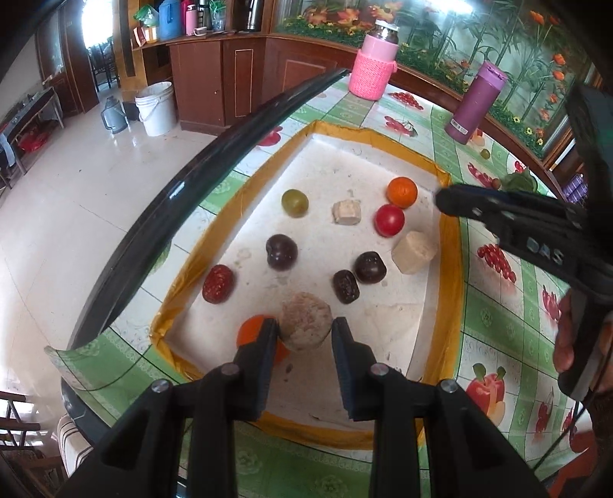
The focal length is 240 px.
Edge to edge, the rough tan ball near <305, 326> spans 28 millimetres.
Measured from the camera, the yellow-rimmed tray near <446, 268> is 185 millimetres away.
